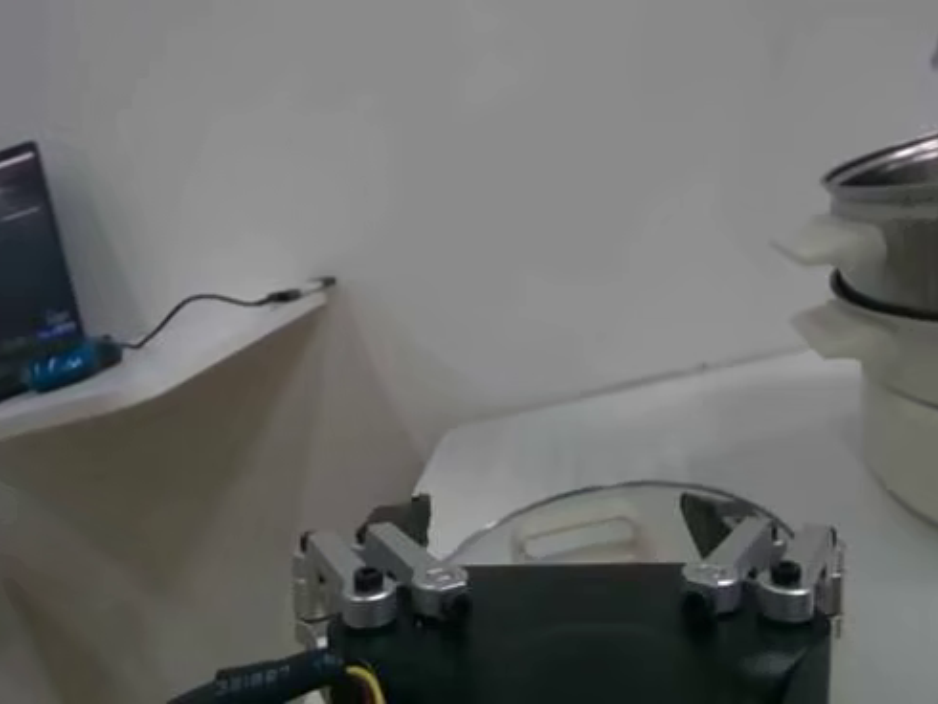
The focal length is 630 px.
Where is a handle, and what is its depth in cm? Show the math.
Pixel: (839, 243)
Edges: (791, 235), (885, 253)
Size in the image = √((885 - 791)² + (253 - 235)²) = 96 px
True size ≈ 5.9 cm
Distance from the camera = focal length × true size / size in the image = 630 × 5.9 / 96 = 38.7 cm
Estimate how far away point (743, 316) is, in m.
0.739
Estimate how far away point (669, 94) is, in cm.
67.4
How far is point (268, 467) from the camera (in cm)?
87.2
